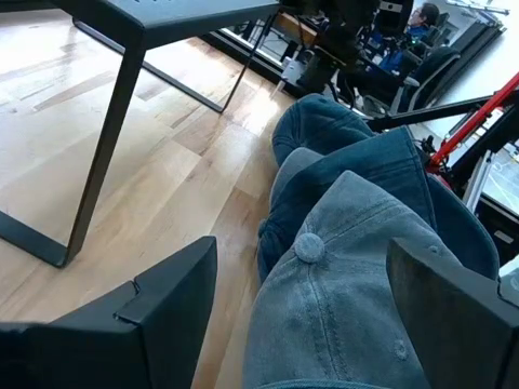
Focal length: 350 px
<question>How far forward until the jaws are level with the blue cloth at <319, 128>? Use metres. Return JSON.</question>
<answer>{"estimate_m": 0.333}</answer>
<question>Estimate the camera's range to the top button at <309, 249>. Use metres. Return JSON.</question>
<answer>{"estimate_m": 0.173}</answer>
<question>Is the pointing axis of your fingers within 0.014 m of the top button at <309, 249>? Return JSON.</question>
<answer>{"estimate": false}</answer>
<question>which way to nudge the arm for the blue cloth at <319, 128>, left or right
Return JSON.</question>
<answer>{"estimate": "right"}</answer>
